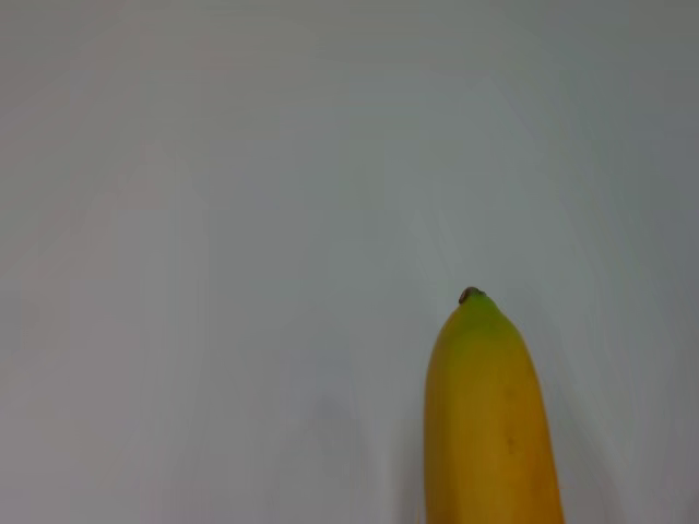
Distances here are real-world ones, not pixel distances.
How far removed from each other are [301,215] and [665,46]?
0.275 m

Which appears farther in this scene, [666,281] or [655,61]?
[655,61]

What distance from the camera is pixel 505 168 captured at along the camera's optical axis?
14.56 inches

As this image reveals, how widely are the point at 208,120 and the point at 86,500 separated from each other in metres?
0.220

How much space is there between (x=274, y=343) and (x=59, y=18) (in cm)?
29.4

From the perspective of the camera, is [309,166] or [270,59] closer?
[309,166]

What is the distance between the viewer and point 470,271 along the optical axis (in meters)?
0.327

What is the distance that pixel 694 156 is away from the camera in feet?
1.238

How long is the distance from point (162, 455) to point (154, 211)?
0.134 metres

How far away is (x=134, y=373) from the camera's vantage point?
290 millimetres

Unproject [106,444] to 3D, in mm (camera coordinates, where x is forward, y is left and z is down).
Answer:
(271, 95, 73)

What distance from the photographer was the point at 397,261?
1.082 ft

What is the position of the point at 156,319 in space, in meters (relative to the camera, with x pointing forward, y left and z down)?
(0.307, 0.085, 0.025)

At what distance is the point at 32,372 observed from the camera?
0.953ft

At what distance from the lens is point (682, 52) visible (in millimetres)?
434

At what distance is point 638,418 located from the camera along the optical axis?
11.10 inches

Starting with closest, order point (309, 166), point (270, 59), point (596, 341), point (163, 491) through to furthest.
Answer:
point (163, 491), point (596, 341), point (309, 166), point (270, 59)

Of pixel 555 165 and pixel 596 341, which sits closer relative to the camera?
pixel 596 341

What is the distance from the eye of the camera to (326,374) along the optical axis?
291 millimetres

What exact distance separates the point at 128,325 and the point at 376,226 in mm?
131

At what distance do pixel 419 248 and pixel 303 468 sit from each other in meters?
0.126

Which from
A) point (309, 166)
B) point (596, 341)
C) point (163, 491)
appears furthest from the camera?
point (309, 166)

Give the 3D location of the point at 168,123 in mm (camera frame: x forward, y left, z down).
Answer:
(387, 100, -82)
